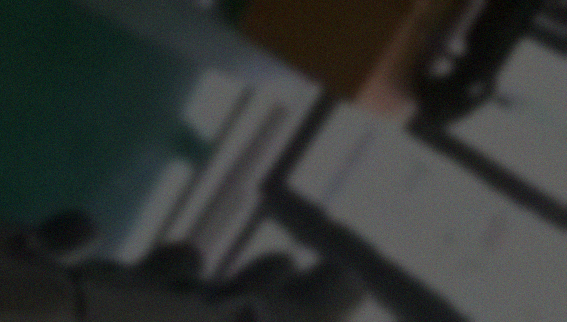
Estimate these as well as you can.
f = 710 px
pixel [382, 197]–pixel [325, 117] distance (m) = 0.43
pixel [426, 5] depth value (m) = 0.56
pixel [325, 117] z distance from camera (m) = 3.24
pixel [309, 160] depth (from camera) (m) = 3.27
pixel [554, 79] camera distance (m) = 3.07
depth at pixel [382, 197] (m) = 3.24
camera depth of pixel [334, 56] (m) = 0.55
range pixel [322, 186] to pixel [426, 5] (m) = 2.78
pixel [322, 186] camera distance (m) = 3.33
